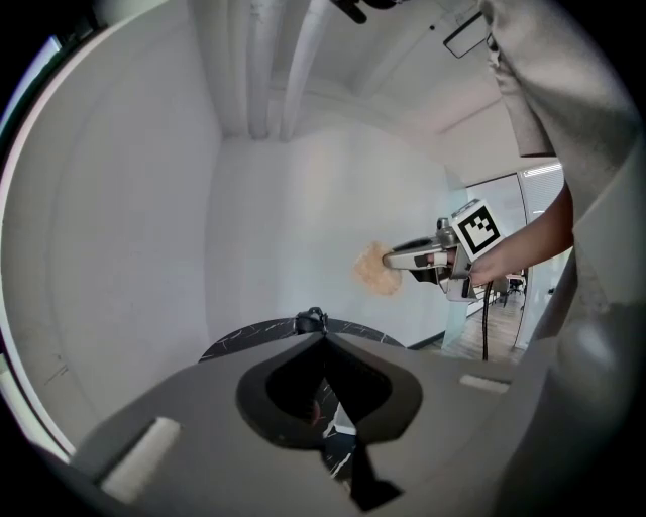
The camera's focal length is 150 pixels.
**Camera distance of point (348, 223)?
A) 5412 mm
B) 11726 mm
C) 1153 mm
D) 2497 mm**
C) 1153 mm

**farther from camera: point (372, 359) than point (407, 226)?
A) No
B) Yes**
A) No

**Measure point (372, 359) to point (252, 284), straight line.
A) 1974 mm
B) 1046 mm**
B) 1046 mm

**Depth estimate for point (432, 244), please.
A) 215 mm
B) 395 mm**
A) 215 mm

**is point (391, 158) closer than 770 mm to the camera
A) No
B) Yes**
A) No

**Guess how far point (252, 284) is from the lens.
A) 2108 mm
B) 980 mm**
B) 980 mm

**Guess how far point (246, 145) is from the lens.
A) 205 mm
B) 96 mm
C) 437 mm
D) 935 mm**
D) 935 mm

